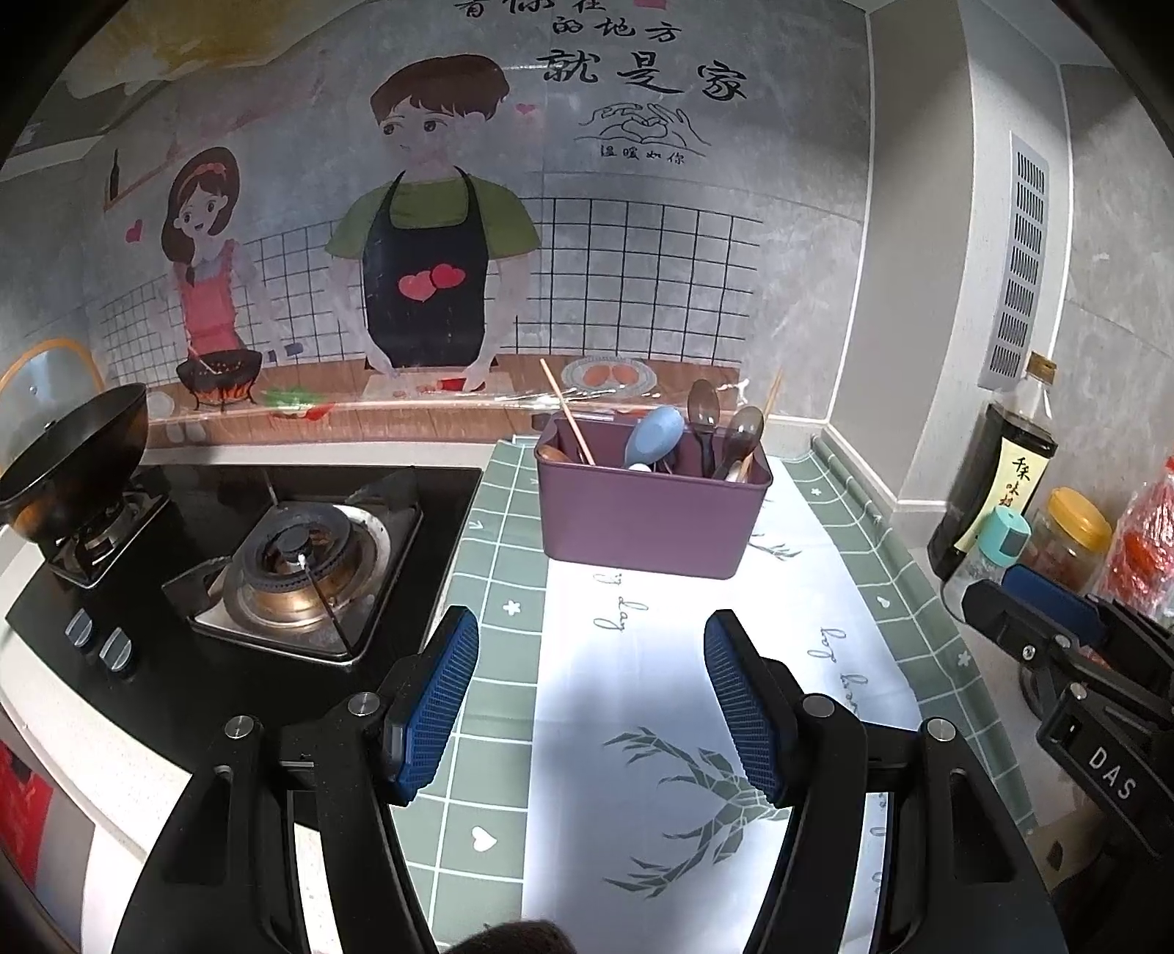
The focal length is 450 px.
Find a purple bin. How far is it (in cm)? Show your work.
Location: (649, 524)
Edges: (539, 481), (758, 510)
Size in the image = sqrt((758 - 539)^2 + (510 - 481)^2) = 221 px
Actual size: about 17.8 cm
Depth = focal length * actual size / size in the image = 450 * 17.8 / 221 = 36.2 cm
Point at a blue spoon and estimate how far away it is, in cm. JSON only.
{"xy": [652, 435], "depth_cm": 35.2}
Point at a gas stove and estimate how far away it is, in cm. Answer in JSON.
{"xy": [295, 566], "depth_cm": 33.5}
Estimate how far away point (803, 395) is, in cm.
55.7
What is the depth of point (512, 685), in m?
0.295
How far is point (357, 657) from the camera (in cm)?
29.2
